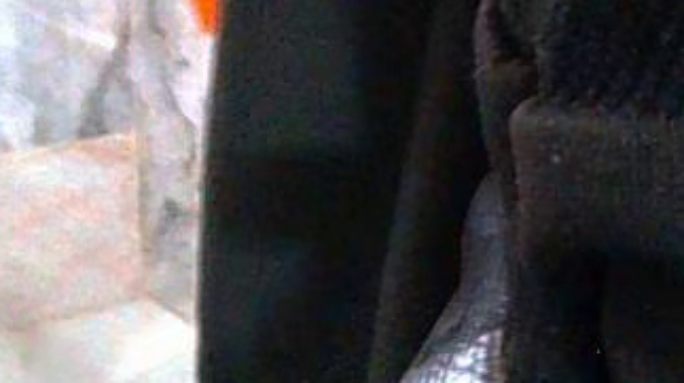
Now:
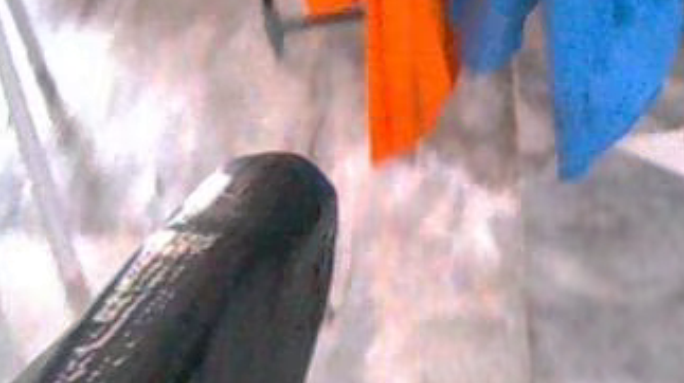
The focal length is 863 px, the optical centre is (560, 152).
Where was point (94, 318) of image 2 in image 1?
on the gripper
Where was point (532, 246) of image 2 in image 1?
hidden
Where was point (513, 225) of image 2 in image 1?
hidden
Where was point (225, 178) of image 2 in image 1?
on the gripper
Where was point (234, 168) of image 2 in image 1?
on the gripper
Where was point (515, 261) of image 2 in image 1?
hidden
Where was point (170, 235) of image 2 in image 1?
on the gripper
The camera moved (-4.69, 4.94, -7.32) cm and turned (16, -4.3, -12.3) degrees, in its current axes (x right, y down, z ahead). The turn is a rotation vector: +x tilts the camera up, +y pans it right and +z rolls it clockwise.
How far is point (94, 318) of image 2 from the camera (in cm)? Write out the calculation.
Same point in image 1: it moves with the camera, so can't triangulate
Depth by eye ≈ 6.8 cm
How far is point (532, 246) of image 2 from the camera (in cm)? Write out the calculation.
Same point in image 1: hidden, so can't triangulate
Depth by eye ≈ 102.0 cm
